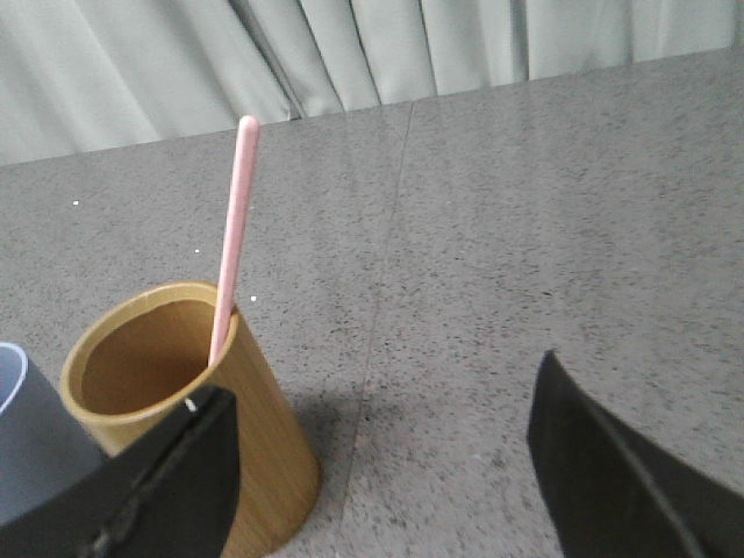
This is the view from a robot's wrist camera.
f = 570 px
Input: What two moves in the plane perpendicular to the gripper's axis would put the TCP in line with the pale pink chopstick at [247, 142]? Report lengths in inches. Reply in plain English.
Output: In the gripper's own frame, pointing the fingers straight at the pale pink chopstick at [247, 142] calls for a shift of 1.9 inches to the left and 1.5 inches up.
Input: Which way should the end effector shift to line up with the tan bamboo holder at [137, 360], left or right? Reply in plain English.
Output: To line up with the tan bamboo holder at [137, 360], the gripper must shift left.
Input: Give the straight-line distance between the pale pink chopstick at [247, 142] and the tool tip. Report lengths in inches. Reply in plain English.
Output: Measured from the fingertips, the pale pink chopstick at [247, 142] is 5.2 inches away.
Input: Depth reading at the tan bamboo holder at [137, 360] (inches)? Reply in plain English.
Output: The tan bamboo holder at [137, 360] appears at a camera distance of 11.4 inches.
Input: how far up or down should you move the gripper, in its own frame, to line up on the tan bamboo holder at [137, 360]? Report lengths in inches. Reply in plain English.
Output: In the tool frame, the vertical correction needed to align with the tan bamboo holder at [137, 360] is 3.0 inches down.
